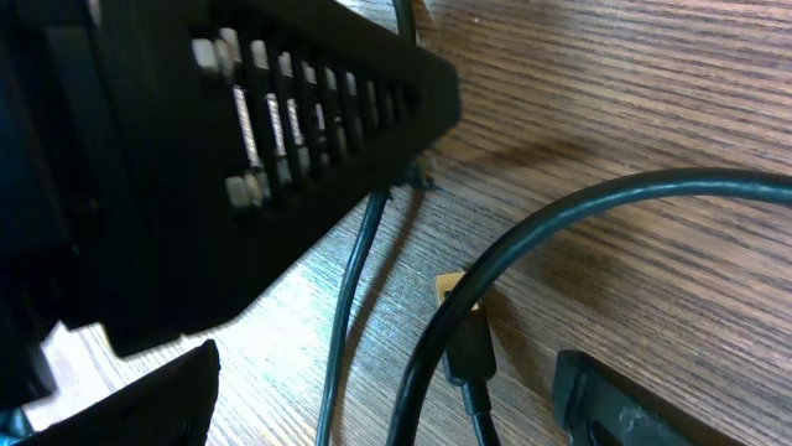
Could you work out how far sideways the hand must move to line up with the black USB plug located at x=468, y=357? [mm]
Right 22 mm.
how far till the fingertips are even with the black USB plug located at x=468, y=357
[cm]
1.6 cm.
